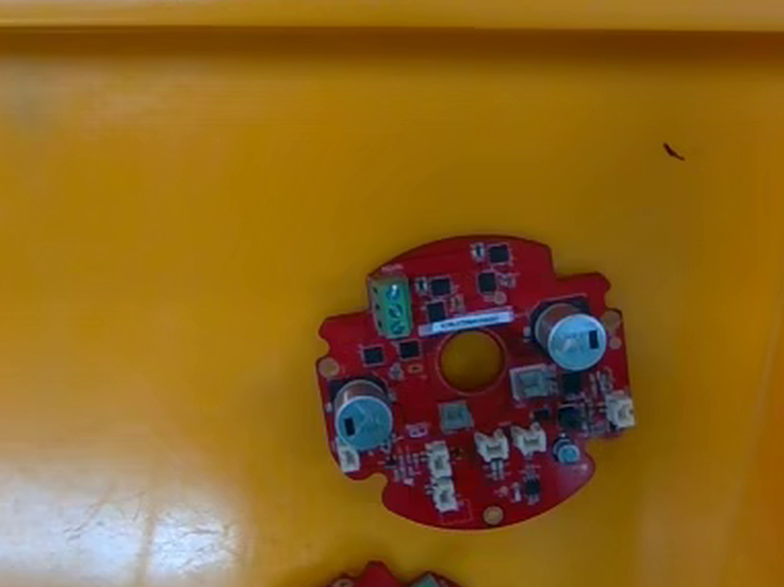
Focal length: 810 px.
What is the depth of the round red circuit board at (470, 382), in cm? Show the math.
Physical span ~ 9.1 cm
Opposite edges: (323, 401), (626, 363)
Span in pixels = sqrt((626 - 323)**2 + (401 - 363)**2) = 305 px
Distance = focal length * physical span / span in pixels = 810 * 9.1 / 305 = 24.2 cm
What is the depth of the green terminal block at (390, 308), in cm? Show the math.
Physical span ~ 1.7 cm
Opposite edges: (390, 278), (390, 337)
Span in pixels = 337 - 278 = 59 px
Distance = focal length * physical span / span in pixels = 810 * 1.7 / 59 = 23.3 cm
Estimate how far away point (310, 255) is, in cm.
23.6
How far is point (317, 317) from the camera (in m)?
0.243
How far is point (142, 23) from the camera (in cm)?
15.5
